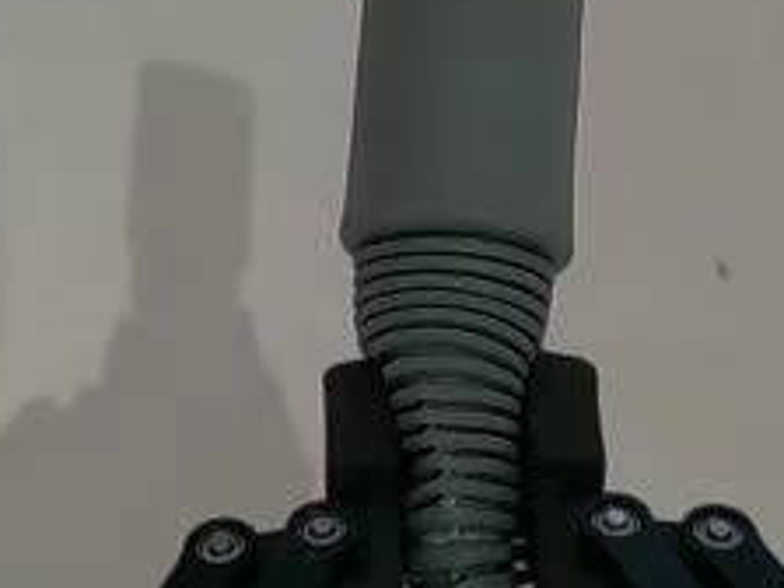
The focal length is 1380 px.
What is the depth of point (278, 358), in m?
0.313
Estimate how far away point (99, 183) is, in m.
0.316
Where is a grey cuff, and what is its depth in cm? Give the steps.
Pixel: (467, 89)
Edges: (359, 79), (578, 98)
Size in the image = sqrt((578 - 359)^2 + (98 - 79)^2) = 220 px
Real size ≈ 2.8 cm
Distance = focal length * real size / size in the image = 1380 * 2.8 / 220 = 17.6 cm
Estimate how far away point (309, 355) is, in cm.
31.8
